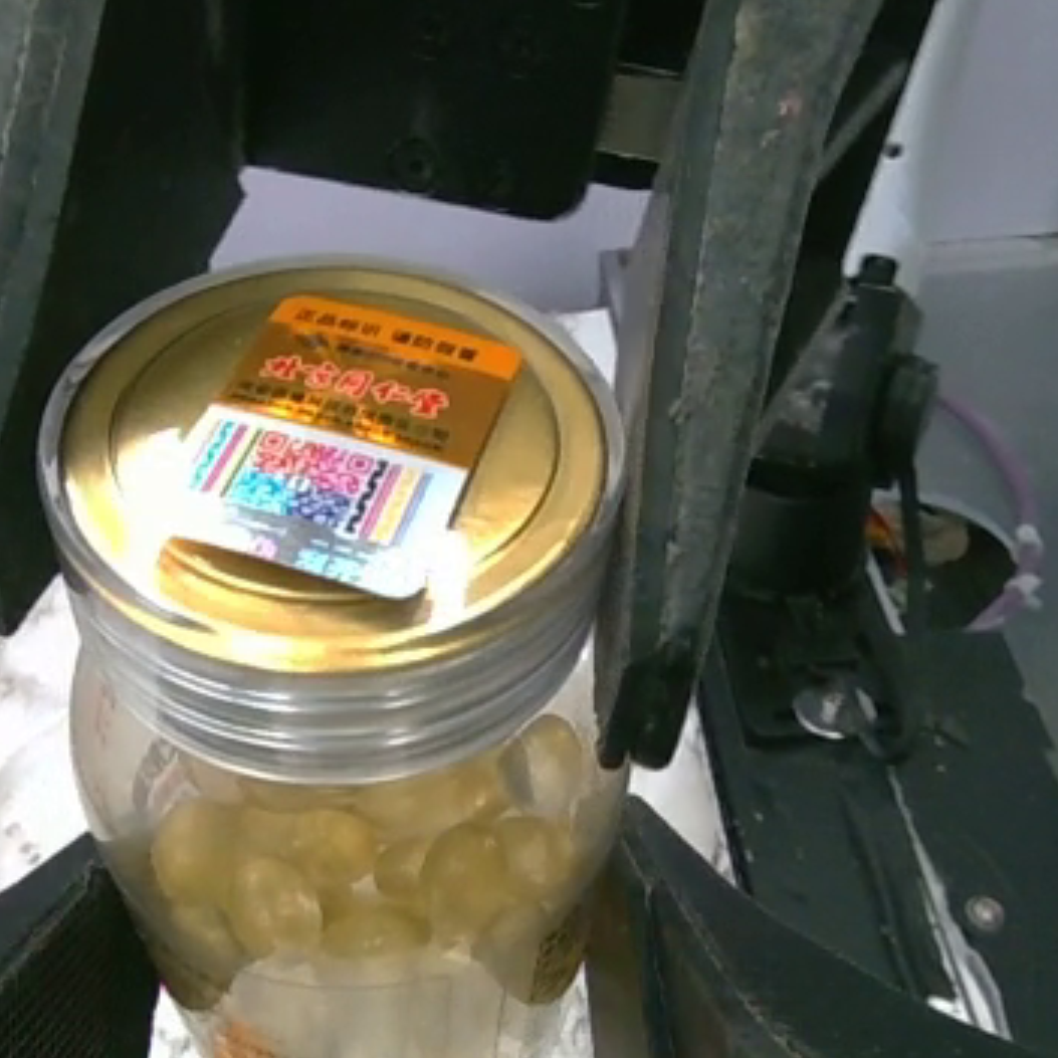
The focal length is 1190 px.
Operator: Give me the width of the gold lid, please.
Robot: It's about 3.7 centimeters across.
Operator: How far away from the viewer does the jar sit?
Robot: The depth is 7.4 centimeters.
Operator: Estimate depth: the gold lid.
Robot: The camera is 7.5 centimeters from the gold lid.
